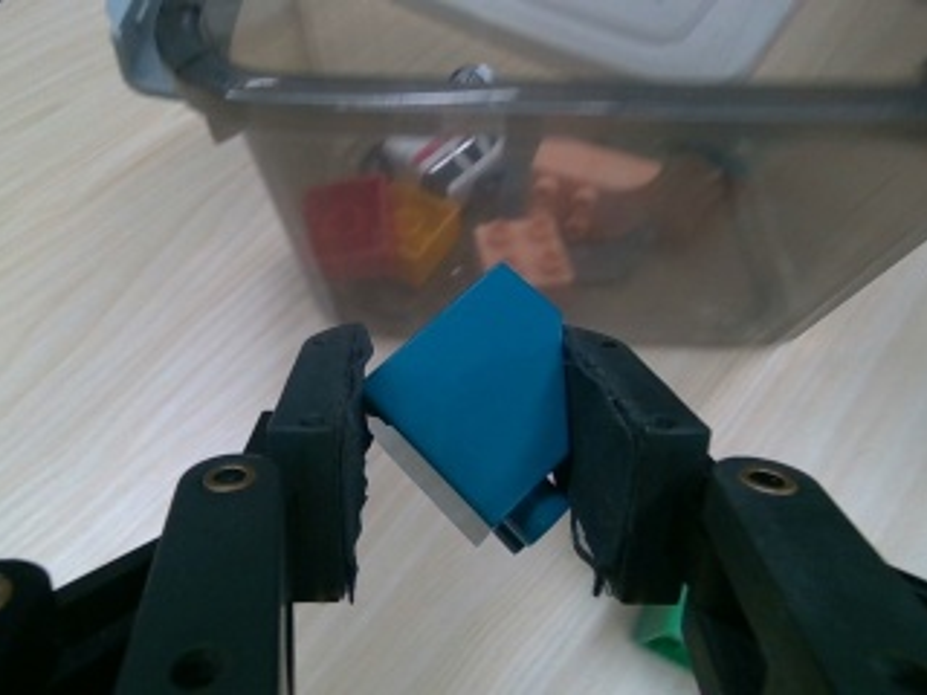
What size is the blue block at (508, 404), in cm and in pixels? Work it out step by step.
Physical span ≈ 3.2 cm
Endpoints: (429, 325), (563, 458)
Apparent span = √((563 - 429)² + (458 - 325)²) = 189 px
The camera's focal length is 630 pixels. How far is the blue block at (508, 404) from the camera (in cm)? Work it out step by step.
Distance from the camera = focal length × physical span / apparent span = 630 × 3.2 / 189 = 10.7 cm
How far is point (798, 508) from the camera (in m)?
0.065
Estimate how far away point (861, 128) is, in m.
0.128
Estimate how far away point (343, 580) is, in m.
0.080
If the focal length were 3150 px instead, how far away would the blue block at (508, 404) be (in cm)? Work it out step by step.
Distance from the camera = focal length × physical span / apparent span = 3150 × 3.2 / 189 = 53.3 cm
